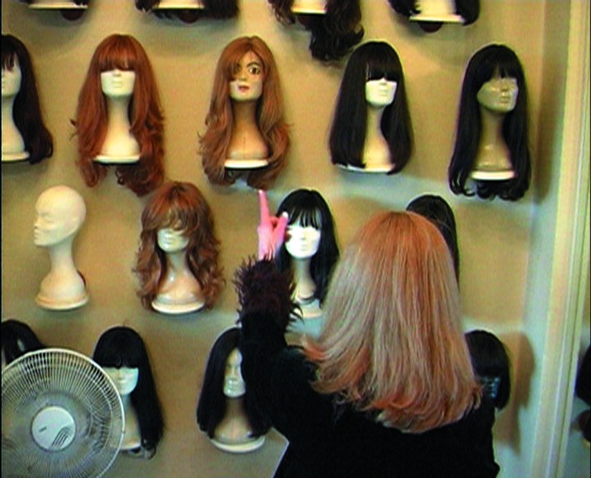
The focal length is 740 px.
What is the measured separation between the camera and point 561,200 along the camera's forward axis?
1.93 m

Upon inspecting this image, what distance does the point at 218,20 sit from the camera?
206 cm

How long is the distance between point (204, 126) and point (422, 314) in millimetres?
1011

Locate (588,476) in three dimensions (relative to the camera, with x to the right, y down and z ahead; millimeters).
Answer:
(710, 575, 1784)

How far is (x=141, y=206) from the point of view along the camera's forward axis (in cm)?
215

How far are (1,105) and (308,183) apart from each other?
34.0 inches

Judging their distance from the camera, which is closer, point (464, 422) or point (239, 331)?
point (464, 422)

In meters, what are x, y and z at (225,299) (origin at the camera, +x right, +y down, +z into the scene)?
(-0.21, 0.18, 2.22)

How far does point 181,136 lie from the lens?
2.12 m

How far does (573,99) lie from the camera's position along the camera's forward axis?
6.14 feet

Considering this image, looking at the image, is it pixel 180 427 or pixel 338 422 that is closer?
pixel 338 422

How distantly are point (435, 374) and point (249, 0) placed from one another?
1221mm

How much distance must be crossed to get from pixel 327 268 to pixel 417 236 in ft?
2.42

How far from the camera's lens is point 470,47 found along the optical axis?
2.12 meters

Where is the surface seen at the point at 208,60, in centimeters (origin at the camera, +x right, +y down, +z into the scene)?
(-25, -51, 208)

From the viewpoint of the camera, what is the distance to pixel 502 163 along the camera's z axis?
2.07m

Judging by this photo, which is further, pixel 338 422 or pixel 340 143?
pixel 340 143

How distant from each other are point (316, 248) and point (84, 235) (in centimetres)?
68

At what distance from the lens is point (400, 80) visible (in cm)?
202

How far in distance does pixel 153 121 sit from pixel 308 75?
18.0 inches

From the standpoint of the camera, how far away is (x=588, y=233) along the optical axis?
180cm
